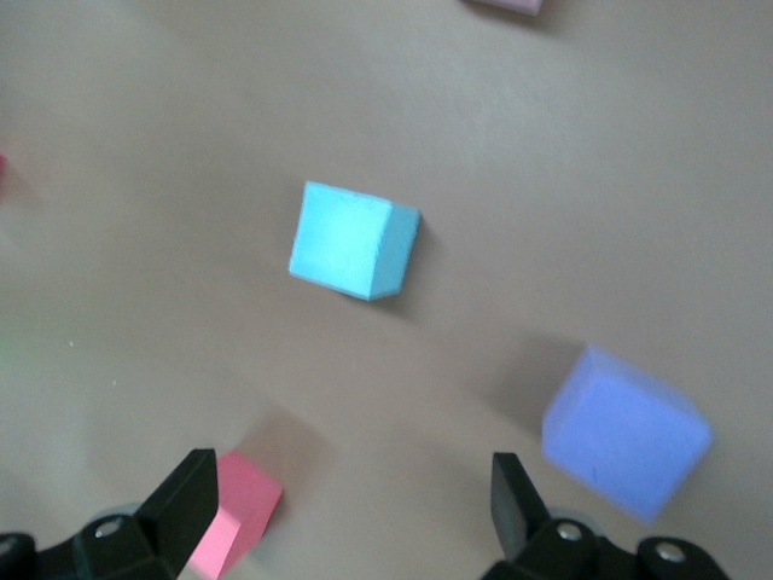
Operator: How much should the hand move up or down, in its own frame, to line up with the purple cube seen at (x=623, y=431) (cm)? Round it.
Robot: Down 2 cm.
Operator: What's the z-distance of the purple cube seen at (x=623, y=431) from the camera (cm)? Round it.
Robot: 24 cm.
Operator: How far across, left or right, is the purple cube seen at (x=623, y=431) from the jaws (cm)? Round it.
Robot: Right 13 cm.
